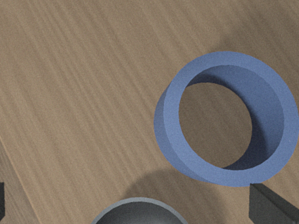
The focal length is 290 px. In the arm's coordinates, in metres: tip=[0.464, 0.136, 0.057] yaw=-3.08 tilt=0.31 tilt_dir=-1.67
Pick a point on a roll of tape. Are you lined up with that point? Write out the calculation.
Roll of tape: at (260, 106)
Going straight down, the gripper lands at: (119, 181)
Gap right in the image ≈ 0.114 m
Gap up in the image ≈ 0.061 m
Image right, in the arm's axes = (cos(yaw), sin(yaw)) = (cos(-3.08), sin(-3.08)) = (-0.998, -0.062)
Image up, in the arm's axes = (-sin(yaw), cos(yaw)) = (0.062, -0.998)
Move = gap right · image right + gap up · image up = 0.114 · (-0.998, -0.062) + 0.061 · (0.062, -0.998) = (-0.110, -0.068) m
Goal = tip + move = (0.464, 0.136) + (-0.110, -0.068) = (0.354, 0.068) m
Length of the move = √((-0.110)² + (-0.068)²) = 0.129 m
Lined up (within 0.02 m)? 0.129 ≥ 0.02, so no
